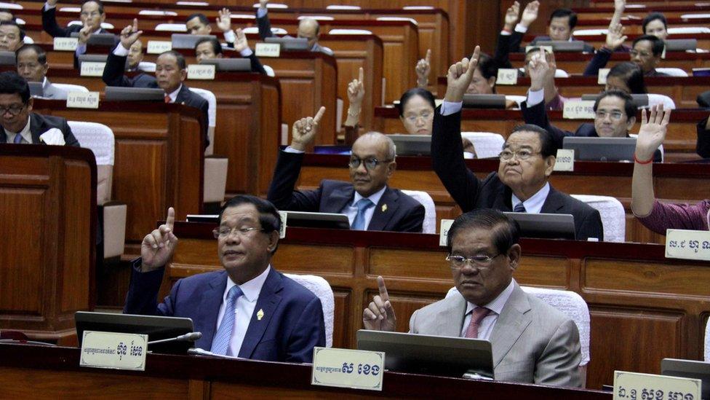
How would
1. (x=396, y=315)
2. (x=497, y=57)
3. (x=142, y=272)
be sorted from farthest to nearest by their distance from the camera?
(x=497, y=57) → (x=396, y=315) → (x=142, y=272)

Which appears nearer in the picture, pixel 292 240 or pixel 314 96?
pixel 292 240

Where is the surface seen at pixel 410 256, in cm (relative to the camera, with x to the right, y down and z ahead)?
(17, 17, 639)

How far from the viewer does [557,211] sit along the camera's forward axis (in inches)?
262

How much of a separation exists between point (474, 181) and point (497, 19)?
12.3 metres

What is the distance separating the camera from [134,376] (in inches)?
163

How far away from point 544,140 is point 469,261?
77.3 inches

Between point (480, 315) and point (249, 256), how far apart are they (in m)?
0.77

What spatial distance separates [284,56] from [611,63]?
263 cm

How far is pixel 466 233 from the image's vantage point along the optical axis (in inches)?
190

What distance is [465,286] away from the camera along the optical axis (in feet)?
15.8

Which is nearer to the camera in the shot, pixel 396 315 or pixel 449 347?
pixel 449 347

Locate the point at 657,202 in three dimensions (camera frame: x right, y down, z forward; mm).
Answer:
(894, 9, 6207)

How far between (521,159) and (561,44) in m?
8.25

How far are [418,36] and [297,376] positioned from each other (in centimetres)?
1283

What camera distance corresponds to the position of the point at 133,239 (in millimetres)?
9141

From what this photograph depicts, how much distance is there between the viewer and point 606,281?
601 cm

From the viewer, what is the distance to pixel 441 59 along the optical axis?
664 inches

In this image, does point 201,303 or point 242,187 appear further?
point 242,187

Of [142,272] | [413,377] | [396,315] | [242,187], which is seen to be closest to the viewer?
[413,377]

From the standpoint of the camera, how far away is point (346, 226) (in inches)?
260

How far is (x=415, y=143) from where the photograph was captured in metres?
8.68

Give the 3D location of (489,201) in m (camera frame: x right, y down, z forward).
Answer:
(0.44, 0.00, 6.91)
